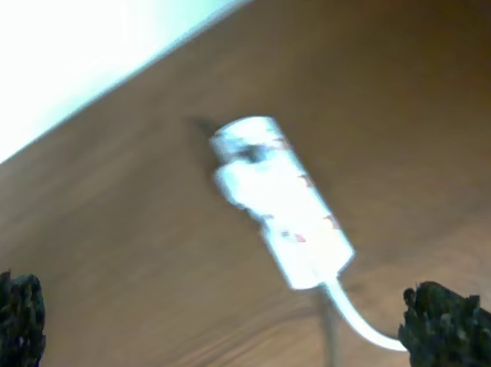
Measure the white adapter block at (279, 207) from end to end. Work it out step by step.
Real size ≈ 21.5 cm
Edges: (228, 124), (325, 281)
Size in the image = √((325 − 228)² + (281 − 124)²) = 185 px
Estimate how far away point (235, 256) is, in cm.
47.5
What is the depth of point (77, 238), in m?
0.55
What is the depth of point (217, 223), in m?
0.50
